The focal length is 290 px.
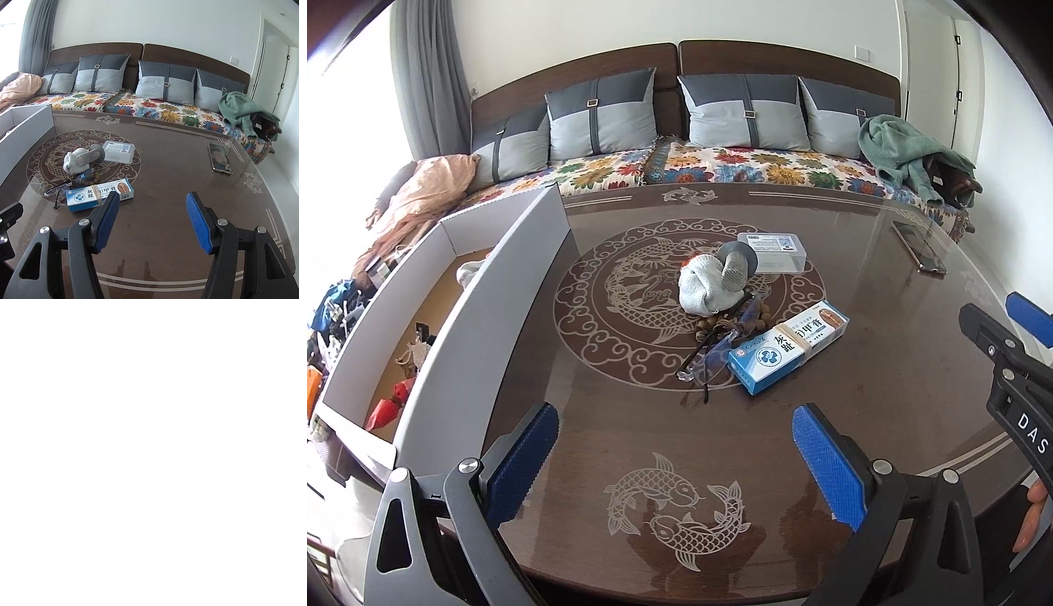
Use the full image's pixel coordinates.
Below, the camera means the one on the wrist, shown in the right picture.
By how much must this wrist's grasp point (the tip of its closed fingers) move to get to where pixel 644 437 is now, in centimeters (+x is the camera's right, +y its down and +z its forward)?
(-2.4, 6.6, 11.0)

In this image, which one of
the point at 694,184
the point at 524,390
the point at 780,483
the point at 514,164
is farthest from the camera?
the point at 514,164

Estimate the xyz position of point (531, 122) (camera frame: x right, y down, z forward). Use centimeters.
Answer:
(-73.8, -106.4, 110.0)

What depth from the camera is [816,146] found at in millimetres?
1053

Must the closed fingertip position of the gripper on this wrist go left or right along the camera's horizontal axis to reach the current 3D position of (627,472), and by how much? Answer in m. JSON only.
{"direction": "left", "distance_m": 0.038}

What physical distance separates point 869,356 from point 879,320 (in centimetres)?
7.0

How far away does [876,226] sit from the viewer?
458 mm

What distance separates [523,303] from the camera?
1.149 ft

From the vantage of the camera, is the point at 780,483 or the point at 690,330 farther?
the point at 690,330

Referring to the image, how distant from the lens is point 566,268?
426 millimetres

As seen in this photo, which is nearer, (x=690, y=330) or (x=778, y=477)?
(x=778, y=477)

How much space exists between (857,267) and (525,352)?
484mm

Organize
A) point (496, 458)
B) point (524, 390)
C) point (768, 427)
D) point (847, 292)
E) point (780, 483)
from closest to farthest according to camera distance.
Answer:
point (496, 458) < point (780, 483) < point (768, 427) < point (524, 390) < point (847, 292)

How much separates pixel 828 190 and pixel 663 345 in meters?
0.590

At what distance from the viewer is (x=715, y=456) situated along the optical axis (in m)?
0.223

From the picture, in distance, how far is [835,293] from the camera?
1.112 ft

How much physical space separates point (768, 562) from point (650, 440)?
148 mm

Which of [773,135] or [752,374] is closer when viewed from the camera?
[752,374]

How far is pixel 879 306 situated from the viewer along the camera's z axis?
31.6cm

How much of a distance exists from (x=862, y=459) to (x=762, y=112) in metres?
1.389

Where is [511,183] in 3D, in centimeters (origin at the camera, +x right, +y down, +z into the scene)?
(-77.3, -67.6, 111.0)

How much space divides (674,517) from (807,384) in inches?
6.88

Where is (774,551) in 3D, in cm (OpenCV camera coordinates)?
(8.0, 17.7, 16.1)

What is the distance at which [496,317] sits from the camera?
0.950 feet

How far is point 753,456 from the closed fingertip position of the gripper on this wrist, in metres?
0.137

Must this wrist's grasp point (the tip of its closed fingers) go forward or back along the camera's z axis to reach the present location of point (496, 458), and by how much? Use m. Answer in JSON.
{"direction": "back", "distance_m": 0.061}

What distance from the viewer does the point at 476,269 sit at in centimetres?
36.4
